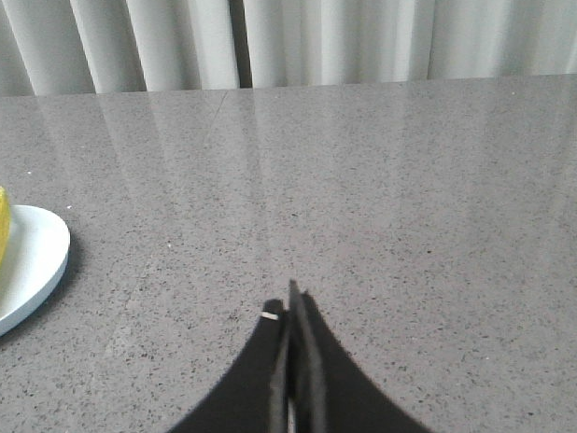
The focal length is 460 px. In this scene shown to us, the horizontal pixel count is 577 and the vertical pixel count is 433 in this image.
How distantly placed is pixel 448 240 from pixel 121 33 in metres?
0.607

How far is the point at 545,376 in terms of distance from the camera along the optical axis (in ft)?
0.928

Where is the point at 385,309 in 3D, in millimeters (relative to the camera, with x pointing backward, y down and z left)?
(-333, 67, -69)

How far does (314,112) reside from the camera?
642mm

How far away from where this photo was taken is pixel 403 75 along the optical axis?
71.9 centimetres

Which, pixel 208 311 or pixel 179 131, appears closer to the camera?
pixel 208 311

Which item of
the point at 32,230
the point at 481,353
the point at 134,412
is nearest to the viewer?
the point at 134,412

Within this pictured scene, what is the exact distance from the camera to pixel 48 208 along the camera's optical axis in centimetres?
47.4

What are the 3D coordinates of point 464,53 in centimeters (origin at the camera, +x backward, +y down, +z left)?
(-70.6, -24.9, -26.9)

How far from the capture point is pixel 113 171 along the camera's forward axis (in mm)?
532

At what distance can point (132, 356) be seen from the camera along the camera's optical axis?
12.27 inches

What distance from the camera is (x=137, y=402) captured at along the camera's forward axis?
283 millimetres

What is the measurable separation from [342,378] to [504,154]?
19.59 inches

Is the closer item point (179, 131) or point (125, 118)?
point (179, 131)

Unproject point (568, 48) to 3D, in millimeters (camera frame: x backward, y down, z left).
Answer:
(-685, -249, -413)

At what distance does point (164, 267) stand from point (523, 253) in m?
0.292

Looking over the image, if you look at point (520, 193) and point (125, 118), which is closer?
point (520, 193)

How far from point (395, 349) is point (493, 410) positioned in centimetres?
6.4

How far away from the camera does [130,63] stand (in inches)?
29.79

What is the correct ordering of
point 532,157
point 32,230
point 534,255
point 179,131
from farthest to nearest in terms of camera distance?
1. point 179,131
2. point 532,157
3. point 32,230
4. point 534,255

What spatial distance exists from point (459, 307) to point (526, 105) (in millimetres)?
401

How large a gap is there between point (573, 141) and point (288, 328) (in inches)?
21.49

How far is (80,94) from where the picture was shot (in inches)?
29.93
